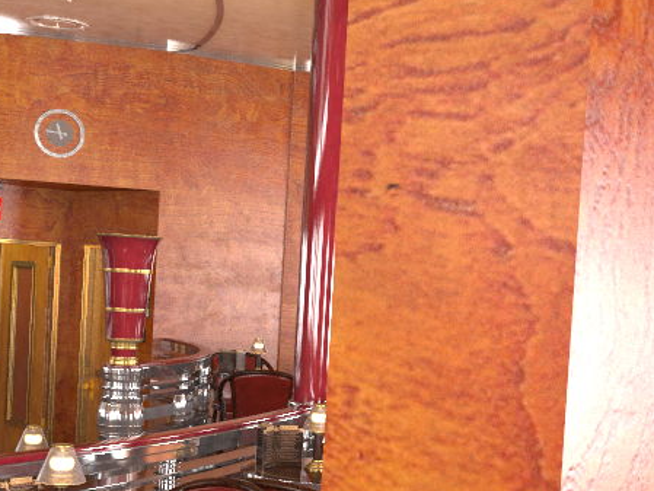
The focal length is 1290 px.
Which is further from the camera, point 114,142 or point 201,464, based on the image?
point 114,142

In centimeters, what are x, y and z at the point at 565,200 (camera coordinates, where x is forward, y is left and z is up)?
(105, -20, 4)

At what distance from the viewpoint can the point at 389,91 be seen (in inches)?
46.6

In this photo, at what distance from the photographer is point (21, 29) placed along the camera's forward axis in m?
10.3

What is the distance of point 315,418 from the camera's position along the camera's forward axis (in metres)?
4.92

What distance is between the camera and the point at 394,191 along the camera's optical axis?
46.2 inches

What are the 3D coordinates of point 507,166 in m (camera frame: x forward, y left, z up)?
(1.09, -0.15, 0.07)

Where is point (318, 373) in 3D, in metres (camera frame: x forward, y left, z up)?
(6.13, 0.04, -0.61)

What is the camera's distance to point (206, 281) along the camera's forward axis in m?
10.8

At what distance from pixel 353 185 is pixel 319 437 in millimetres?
3817

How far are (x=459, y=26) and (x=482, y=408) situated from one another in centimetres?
33

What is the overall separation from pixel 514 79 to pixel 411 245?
0.17 meters

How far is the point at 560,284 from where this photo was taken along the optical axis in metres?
1.05

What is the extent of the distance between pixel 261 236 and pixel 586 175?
9.96m

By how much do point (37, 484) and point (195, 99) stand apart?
7.38m

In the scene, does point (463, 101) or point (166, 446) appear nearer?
point (463, 101)

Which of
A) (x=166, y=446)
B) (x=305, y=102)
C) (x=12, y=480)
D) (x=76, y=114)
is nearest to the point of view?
(x=12, y=480)

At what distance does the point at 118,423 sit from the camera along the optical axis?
754cm

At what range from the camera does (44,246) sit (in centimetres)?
1169

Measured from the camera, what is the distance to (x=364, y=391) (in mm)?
1183

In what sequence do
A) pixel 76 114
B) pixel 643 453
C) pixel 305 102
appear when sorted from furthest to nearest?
pixel 305 102, pixel 76 114, pixel 643 453

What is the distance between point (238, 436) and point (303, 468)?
288 mm

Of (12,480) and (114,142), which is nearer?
(12,480)
